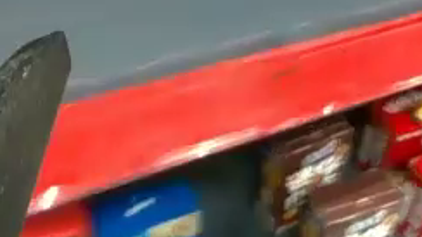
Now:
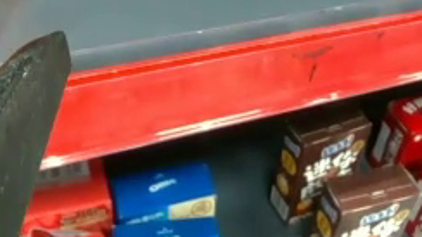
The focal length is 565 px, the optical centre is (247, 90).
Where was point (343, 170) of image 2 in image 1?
[327, 176]
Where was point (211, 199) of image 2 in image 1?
[194, 216]
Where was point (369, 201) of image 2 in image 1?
[354, 209]
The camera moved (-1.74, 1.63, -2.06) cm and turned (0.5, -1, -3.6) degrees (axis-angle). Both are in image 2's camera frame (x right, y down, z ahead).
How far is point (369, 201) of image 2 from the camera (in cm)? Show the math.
Same point in image 1: (354, 209)
Lens distortion: small
Corrected for the turn = (354, 209) rotated by (-0.5, 1, 3.6) degrees = (357, 221)
Parallax in y = 221 - 201 = 20 px
Pixels from centre = 221 - 90 = 131 px
Depth = (focal length * move down - pixels from centre * move ahead) / parallax = (565 * 1.63 - 131 * (-2.06)) / 20 = (920.95 - (-269.86)) / 20 = 1190.81 / 20 = 59.5 cm
